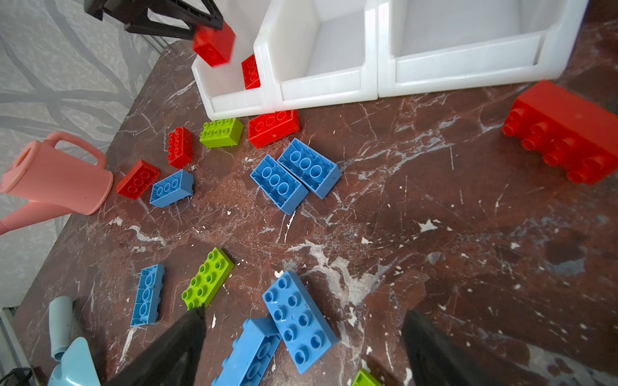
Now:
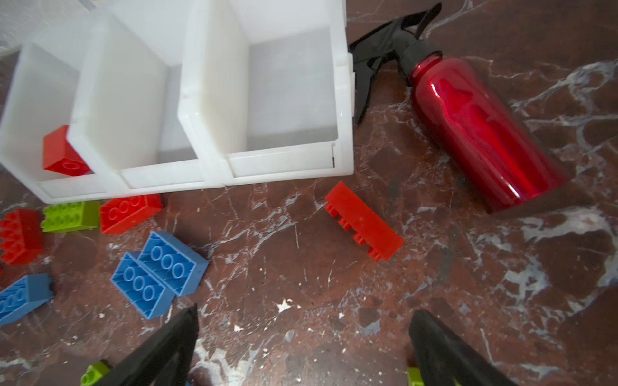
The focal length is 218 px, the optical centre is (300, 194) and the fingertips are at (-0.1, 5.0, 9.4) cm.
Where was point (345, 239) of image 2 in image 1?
[525, 162]
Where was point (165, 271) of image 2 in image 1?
[303, 171]
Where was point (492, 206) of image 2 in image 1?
out of view
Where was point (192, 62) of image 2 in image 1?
out of view
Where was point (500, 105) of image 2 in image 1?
out of view
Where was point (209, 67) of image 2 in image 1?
out of view
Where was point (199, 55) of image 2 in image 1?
out of view
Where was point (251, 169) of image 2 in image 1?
[419, 73]
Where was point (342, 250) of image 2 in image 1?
[519, 174]
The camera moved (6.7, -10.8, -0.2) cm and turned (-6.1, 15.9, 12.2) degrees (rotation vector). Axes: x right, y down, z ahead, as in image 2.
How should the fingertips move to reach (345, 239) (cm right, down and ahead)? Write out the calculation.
In image 1: (525, 162)
Lens distortion: small
Without the rotation = (525, 162) rotated by (6.1, -15.9, -12.2) degrees = (419, 113)
Shift in y = 113 - 239 = -126 px
Pixels from centre = 113 - 194 = -81 px
Depth = (focal length × move down - pixels from centre × move ahead) / shift = (218 × (-10.8) - (-81) × (-0.2)) / (-126) = (-2354.4 - 16.2) / (-126) = -2370.6 / (-126) = 18.8 cm
Right of the camera ≈ 3.8 cm
Down from the camera ≈ 3.6 cm
Offset = (right, down, depth) - fingertips = (3.8, 3.6, 18.8) - (-0.1, 5.0, 9.4) = (3.9, -1.4, 9.4) cm
Between the fingers? no
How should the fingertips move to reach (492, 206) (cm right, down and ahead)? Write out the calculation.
In image 1: out of view, so can't triangulate
Depth ≈ 14.8 cm
Right of the camera = (x - centre x) × depth / focal length = (492 - 300) × 14.8 / 218 = 13.0 cm
Down from the camera = (y - centre y) × depth / focal length = (206 - 194) × 14.8 / 218 = 0.8 cm
Offset = (right, down, depth) - fingertips = (13.0, 0.8, 14.8) - (-0.1, 5.0, 9.4) = (13.1, -4.2, 5.4) cm
Between the fingers? no
